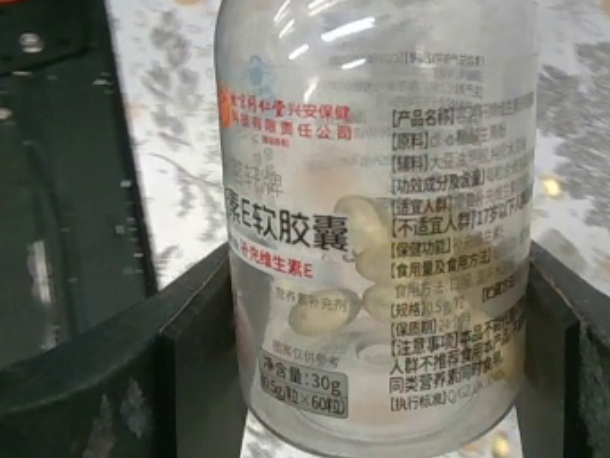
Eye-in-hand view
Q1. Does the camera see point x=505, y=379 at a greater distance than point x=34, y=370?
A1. Yes

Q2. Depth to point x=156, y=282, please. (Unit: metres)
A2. 0.456

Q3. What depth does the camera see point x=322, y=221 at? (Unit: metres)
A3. 0.095

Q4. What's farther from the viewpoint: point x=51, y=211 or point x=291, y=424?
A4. point x=51, y=211

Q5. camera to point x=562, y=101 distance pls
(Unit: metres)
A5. 0.438

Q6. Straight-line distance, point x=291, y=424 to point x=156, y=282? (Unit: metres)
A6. 0.357

